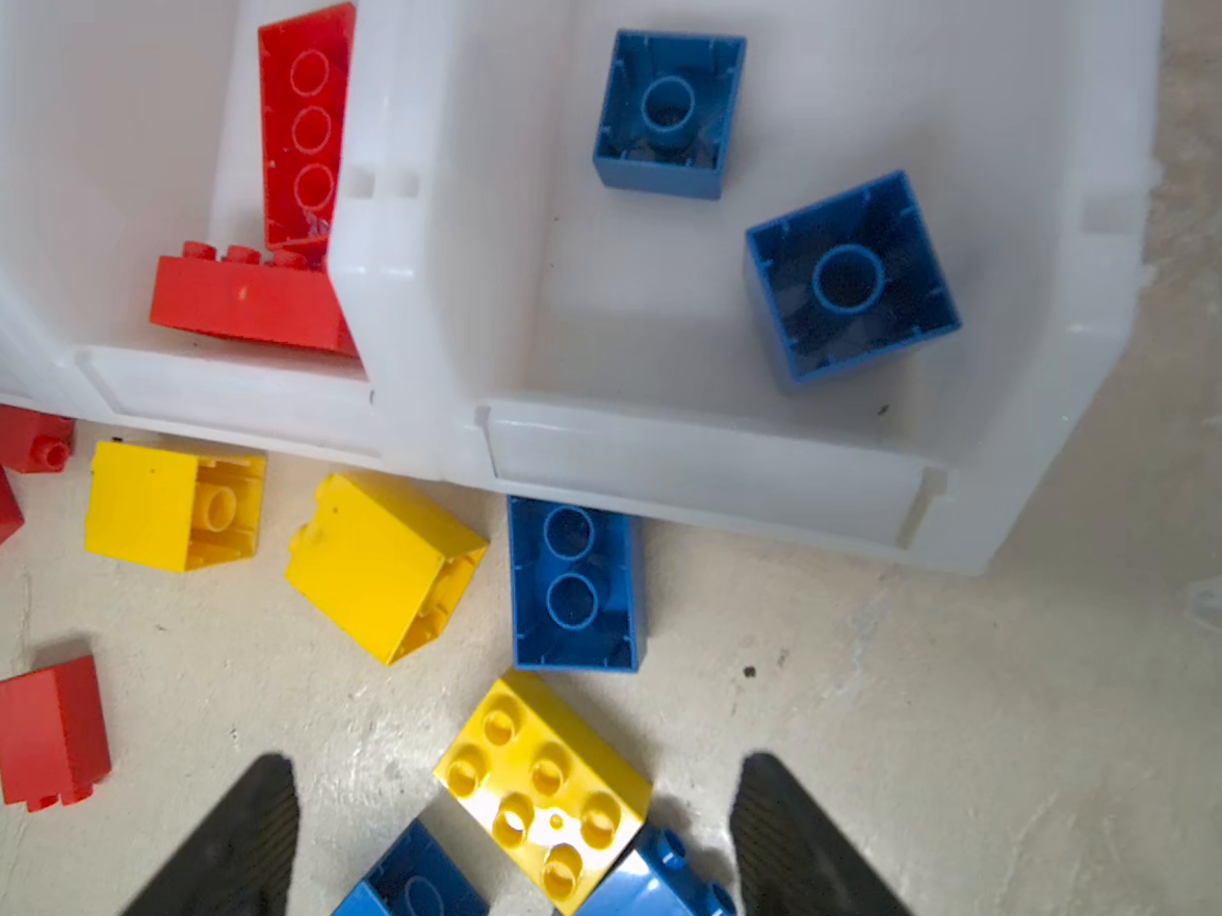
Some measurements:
camera-to-yellow lego @ (538, 779) distance (cm) ... 18.0
breadth of the blue lego @ (676, 77) (cm) ... 3.3
